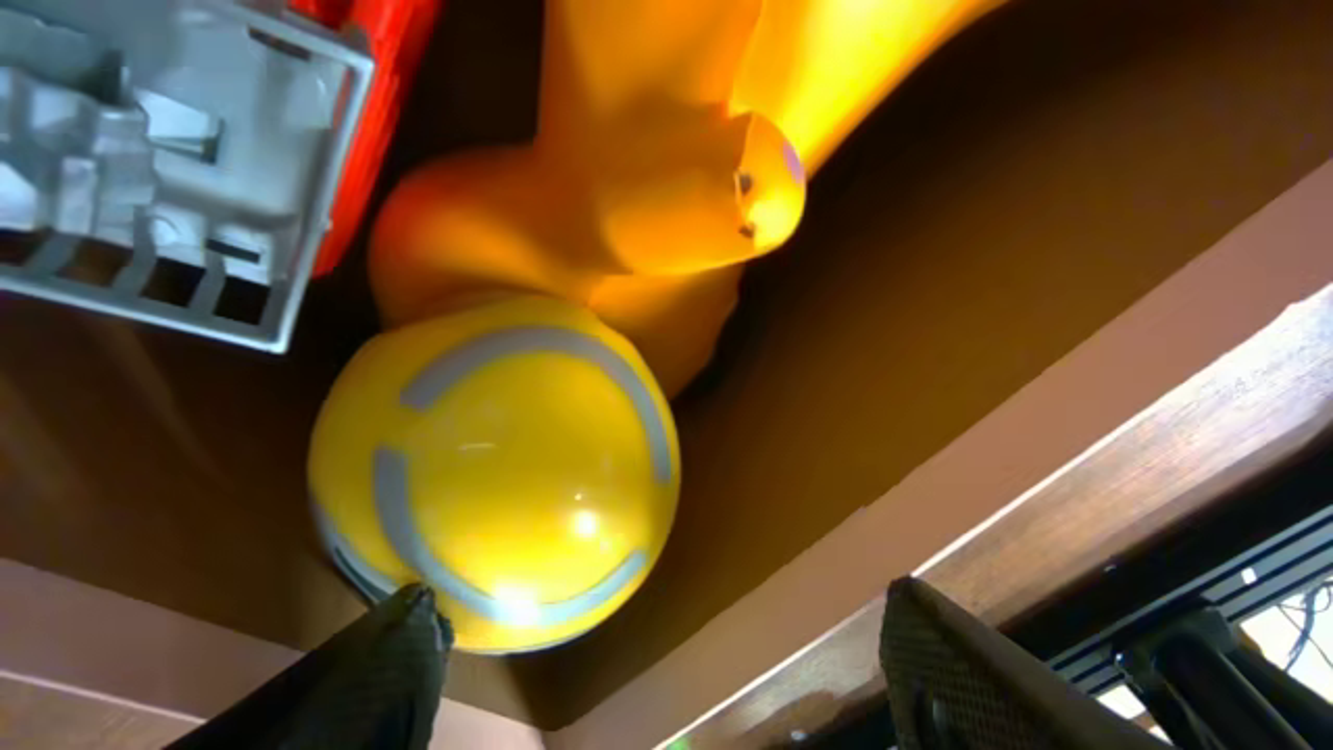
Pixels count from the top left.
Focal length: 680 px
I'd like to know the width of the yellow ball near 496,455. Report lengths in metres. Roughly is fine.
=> 0.06 m.
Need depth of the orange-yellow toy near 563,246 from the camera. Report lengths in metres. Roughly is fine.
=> 0.10 m.
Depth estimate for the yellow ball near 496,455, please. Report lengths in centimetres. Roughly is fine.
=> 10 cm.
